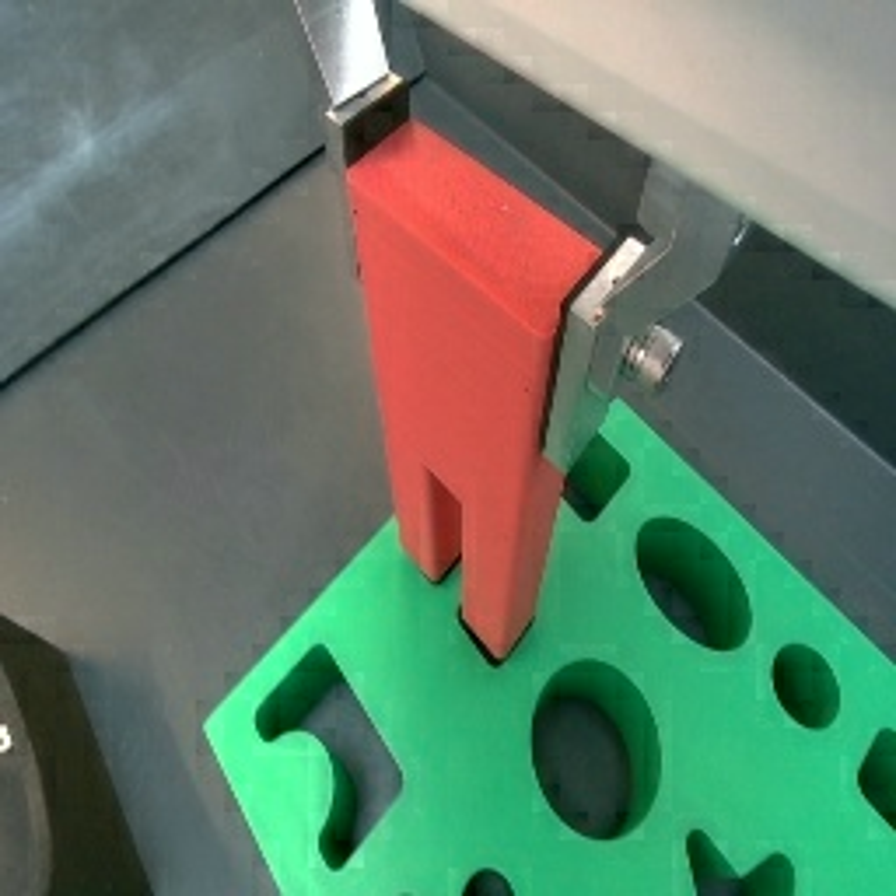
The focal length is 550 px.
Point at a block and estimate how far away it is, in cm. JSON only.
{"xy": [463, 278], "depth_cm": 11.6}
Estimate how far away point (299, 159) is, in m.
0.45
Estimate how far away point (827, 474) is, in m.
0.32
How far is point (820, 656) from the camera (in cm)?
23.0
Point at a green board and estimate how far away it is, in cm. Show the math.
Position in the image: (757, 726)
Edge pixels: (274, 649), (876, 649)
Size in the image = 876 − 274 = 602 px
Actual size ≈ 26.0 cm
Depth = focal length × actual size / size in the image = 550 × 26.0 / 602 = 23.8 cm
